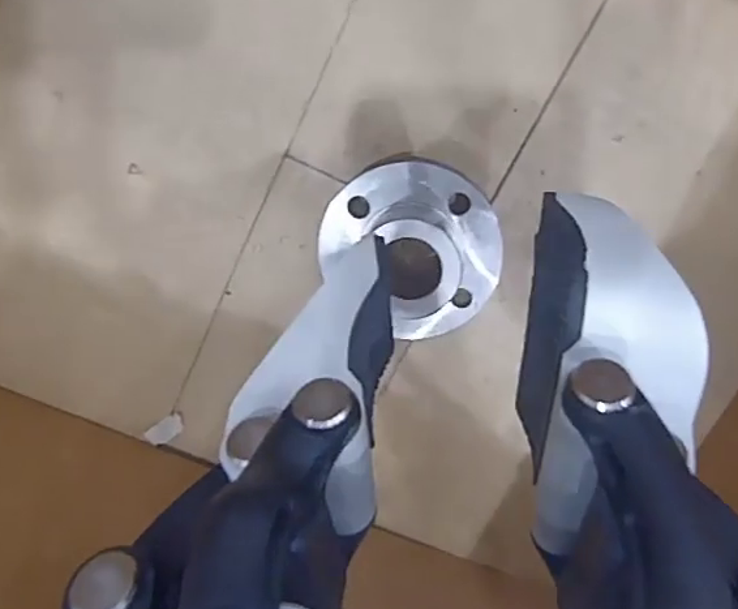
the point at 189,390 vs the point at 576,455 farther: The point at 189,390.
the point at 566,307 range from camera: 0.10 m.
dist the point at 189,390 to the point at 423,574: 0.10 m.
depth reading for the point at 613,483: 0.07 m.
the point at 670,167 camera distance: 0.18 m.
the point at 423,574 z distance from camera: 0.23 m.
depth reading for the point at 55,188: 0.20 m.
